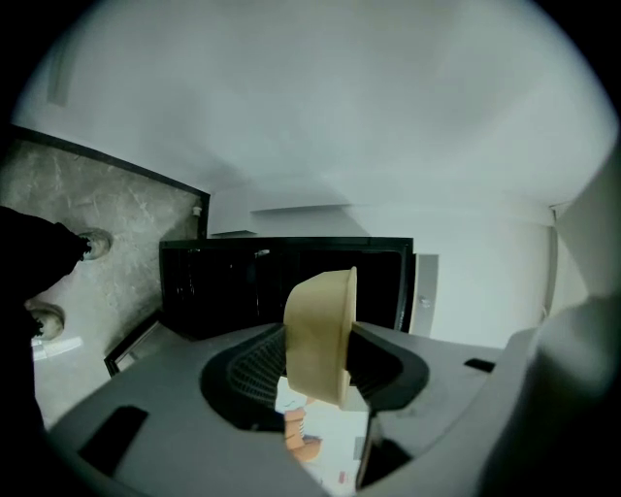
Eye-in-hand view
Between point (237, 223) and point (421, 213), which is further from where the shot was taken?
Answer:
point (237, 223)
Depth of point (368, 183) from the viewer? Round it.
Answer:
approx. 24 in
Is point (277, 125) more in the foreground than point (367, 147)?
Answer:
yes
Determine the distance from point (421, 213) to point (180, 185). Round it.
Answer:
approx. 49 in
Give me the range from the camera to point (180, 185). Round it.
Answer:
approx. 24 in
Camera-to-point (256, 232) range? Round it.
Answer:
approx. 31 in
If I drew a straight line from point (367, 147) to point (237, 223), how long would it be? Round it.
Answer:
approx. 28 in
